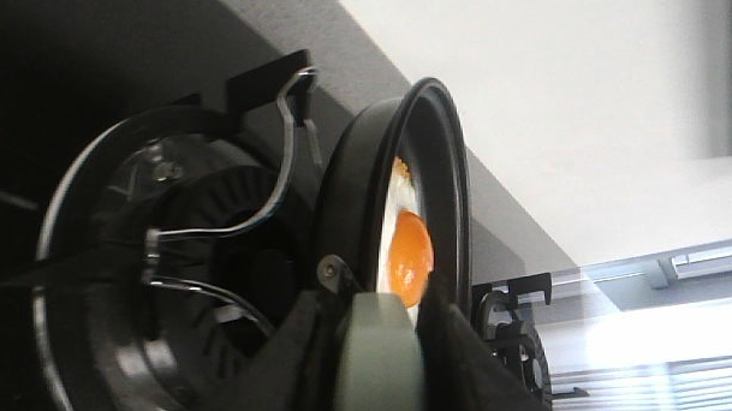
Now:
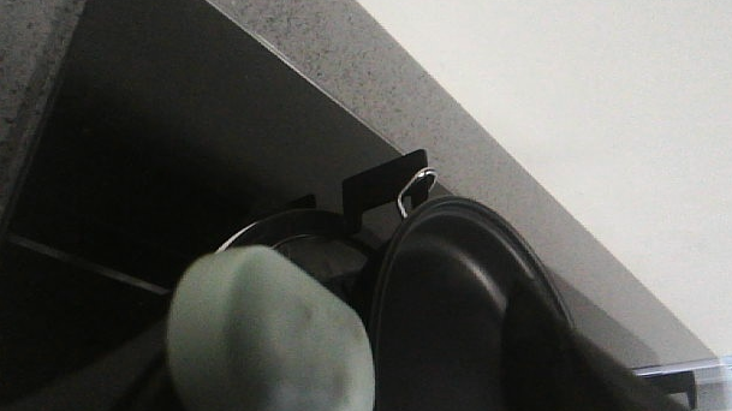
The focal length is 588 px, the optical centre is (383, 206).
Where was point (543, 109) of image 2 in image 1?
[431, 27]
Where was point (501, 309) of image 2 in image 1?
hidden
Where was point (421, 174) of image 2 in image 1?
[301, 74]
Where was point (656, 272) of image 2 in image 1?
[530, 189]
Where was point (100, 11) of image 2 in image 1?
out of view
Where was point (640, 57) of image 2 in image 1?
out of view
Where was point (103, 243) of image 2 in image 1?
out of view
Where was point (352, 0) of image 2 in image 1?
out of view
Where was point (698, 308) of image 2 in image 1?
[565, 223]
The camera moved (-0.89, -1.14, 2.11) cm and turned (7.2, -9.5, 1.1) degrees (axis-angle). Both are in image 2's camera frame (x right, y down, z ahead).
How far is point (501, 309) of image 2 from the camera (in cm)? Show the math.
Same point in image 1: hidden, so can't triangulate
Depth ≈ 28.6 cm
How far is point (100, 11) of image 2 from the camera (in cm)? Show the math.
Same point in image 1: out of view, so can't triangulate
Depth ≈ 23.8 cm
